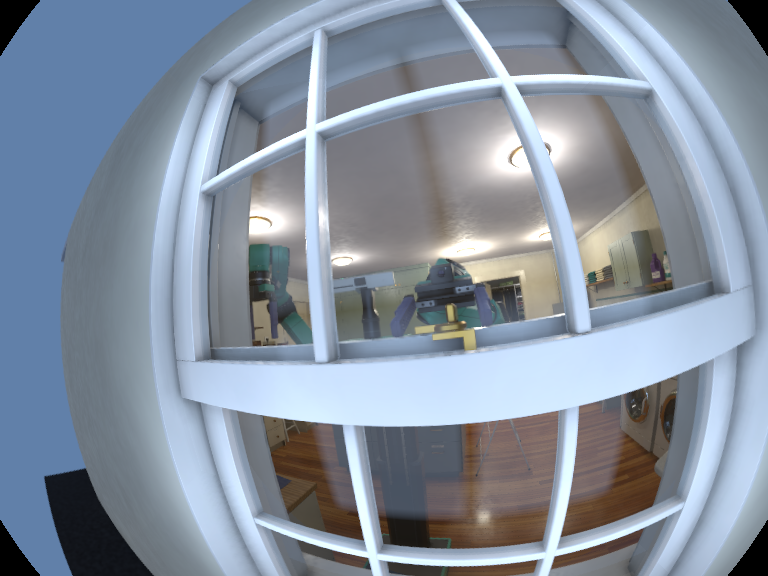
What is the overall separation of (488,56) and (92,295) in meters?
1.09

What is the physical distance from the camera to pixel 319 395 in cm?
23.8

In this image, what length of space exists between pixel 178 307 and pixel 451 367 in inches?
15.32

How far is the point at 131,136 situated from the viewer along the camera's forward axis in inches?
20.44

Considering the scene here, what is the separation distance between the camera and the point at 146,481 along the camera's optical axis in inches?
12.39

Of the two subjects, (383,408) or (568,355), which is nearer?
(568,355)

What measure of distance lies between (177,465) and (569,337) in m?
0.53

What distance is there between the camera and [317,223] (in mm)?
261

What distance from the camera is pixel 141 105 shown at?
0.57 meters

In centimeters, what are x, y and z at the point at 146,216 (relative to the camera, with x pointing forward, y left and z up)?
(33.9, 42.4, 12.8)

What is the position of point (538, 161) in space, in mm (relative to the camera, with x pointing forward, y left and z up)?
(197, -139, 114)

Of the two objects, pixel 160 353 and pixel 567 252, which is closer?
pixel 567 252

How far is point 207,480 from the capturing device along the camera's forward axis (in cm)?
30.6

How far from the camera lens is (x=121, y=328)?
34.8cm

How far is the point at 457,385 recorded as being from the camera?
7.92 inches

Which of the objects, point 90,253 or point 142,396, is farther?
point 90,253

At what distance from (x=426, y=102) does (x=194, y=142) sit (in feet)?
1.44

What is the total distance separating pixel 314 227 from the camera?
26.0 cm

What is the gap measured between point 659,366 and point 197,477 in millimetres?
619

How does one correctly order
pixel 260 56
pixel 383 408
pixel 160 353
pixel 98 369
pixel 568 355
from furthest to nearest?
pixel 98 369 → pixel 260 56 → pixel 160 353 → pixel 383 408 → pixel 568 355

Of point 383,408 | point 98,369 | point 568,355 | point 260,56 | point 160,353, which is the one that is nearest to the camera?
point 568,355

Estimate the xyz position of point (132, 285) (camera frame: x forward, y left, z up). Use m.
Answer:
(0.335, 0.449, 0.004)

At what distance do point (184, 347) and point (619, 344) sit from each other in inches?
20.26
